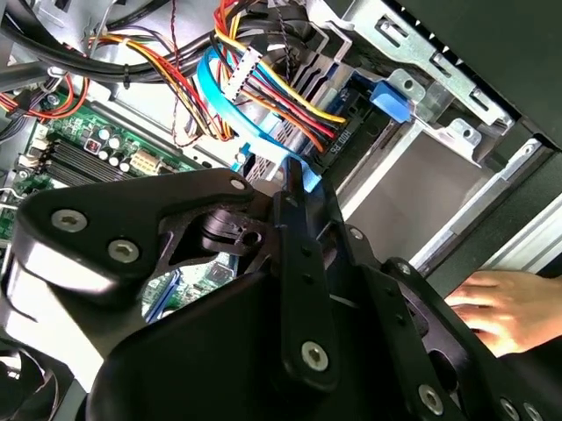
* **nearest pick (the surface at 414,38, the surface at 550,160):** the surface at 414,38
* **distance from camera to the surface at 219,165:** 308 millimetres
* **lens-to-surface at 411,326 distance:** 86 millimetres
* **more remote of the surface at 303,363 and the surface at 262,215:** the surface at 262,215
* **sensor-to-surface at 407,349 distance:** 77 millimetres
